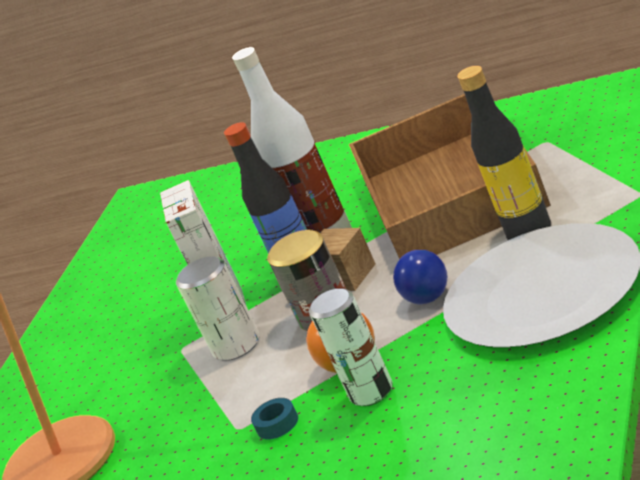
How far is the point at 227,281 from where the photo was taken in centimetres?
189.7

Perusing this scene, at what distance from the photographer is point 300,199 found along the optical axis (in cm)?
202.5

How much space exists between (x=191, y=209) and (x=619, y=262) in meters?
0.537

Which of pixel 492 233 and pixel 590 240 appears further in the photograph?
pixel 492 233

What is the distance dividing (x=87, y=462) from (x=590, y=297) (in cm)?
62.7

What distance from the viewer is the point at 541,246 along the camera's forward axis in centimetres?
186.1

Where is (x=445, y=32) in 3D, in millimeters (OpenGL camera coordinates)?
(355, 586, -4311)

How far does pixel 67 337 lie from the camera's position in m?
2.161

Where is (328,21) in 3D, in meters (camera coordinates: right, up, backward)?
(0.026, 0.679, -4.743)

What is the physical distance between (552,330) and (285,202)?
1.448ft

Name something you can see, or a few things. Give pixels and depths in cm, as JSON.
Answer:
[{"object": "bottle", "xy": [290, 149], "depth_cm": 199.1}, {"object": "can", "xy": [218, 308], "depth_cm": 189.4}]

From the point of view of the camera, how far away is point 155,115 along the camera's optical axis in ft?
15.195

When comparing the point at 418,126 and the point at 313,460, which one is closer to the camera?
the point at 313,460

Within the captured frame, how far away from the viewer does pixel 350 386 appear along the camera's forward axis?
1.722 meters

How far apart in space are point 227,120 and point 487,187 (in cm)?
255.3

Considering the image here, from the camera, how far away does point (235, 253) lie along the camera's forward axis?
85.88 inches

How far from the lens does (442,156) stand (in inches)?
85.89

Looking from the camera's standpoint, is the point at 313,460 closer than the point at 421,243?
Yes
